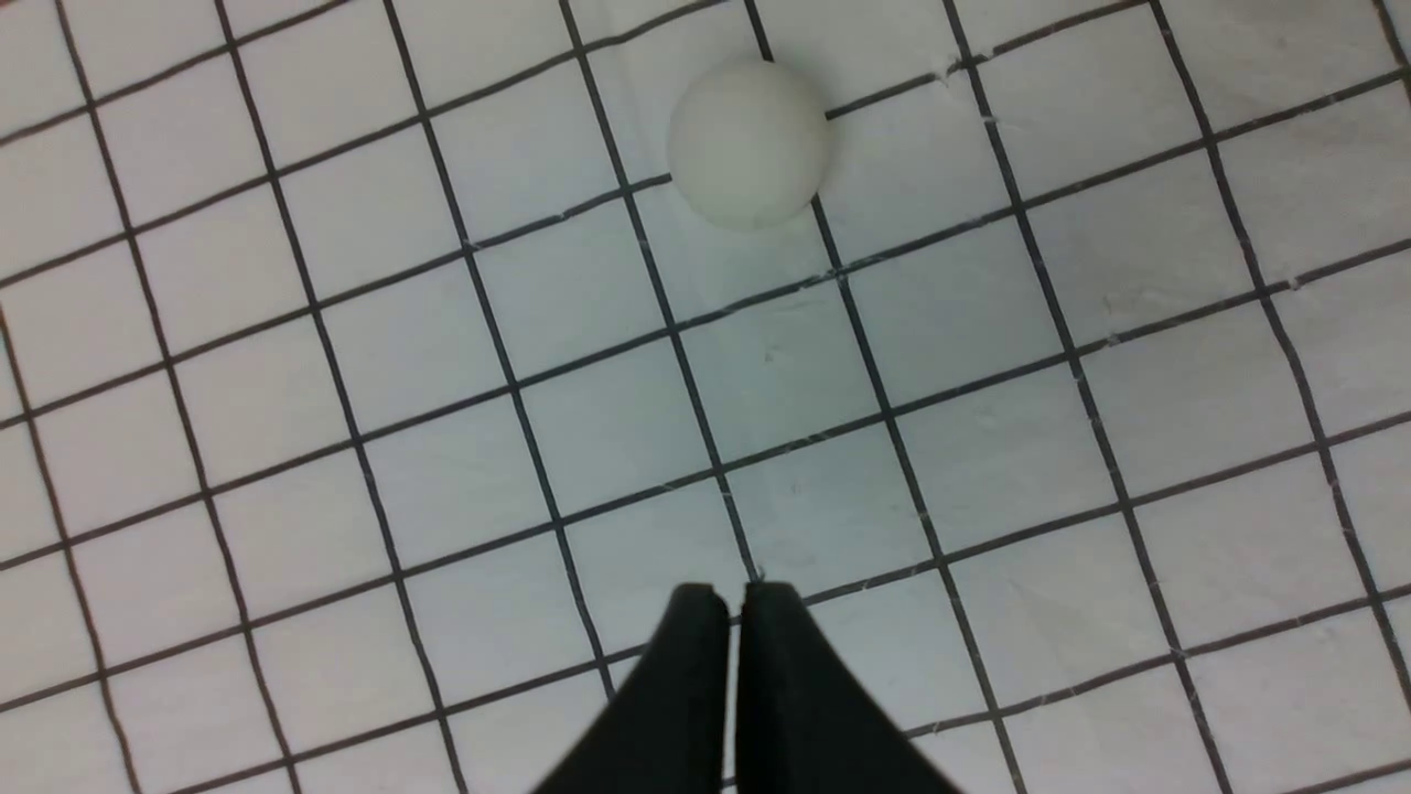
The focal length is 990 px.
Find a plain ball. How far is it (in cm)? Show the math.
Position in the image: (752, 136)
Endpoints: (749, 61), (749, 228)
Apparent size = 228 − 61 = 167 px
Real size ≈ 4.1 cm
Distance from the camera = focal length × real size / apparent size = 990 × 4.1 / 167 = 24.3 cm
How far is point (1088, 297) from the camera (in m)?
0.253
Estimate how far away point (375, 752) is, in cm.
27.7
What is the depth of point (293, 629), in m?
0.281
